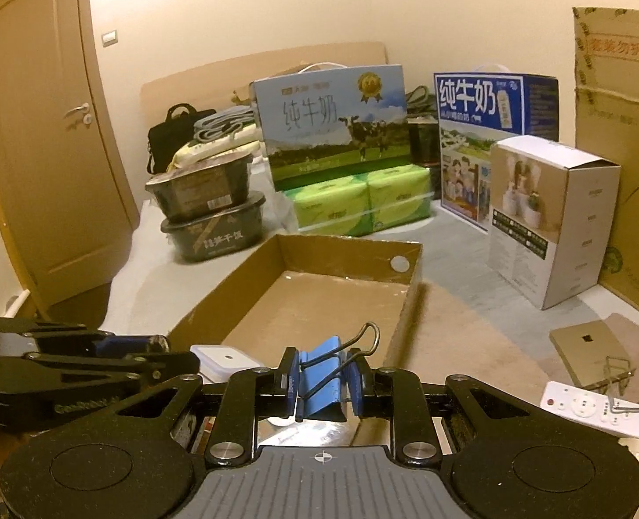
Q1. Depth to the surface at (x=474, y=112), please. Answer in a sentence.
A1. It's about 46.1 cm away.

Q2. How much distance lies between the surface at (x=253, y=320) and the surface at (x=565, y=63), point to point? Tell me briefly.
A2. ~116.9 cm

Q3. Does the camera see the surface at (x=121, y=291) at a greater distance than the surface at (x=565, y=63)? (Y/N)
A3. N

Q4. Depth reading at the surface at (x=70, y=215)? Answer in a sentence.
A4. It's 141.6 cm away.

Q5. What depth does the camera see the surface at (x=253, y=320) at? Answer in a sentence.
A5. The surface at (x=253, y=320) sits about 41.1 cm away.

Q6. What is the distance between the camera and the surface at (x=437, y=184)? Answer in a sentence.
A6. It's 66.4 cm away.

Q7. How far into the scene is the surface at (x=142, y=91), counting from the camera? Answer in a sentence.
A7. I'd estimate 128.9 cm.

